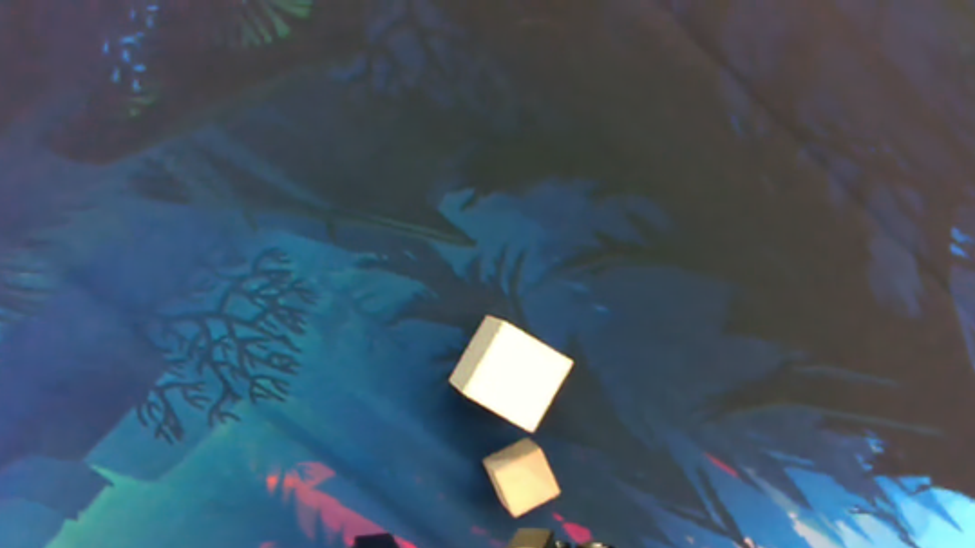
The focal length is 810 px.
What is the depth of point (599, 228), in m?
0.32
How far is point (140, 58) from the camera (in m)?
0.29
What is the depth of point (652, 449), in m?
0.34
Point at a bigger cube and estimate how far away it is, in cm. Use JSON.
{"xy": [511, 373], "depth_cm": 29.1}
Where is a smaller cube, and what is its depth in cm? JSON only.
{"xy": [521, 478], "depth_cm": 30.6}
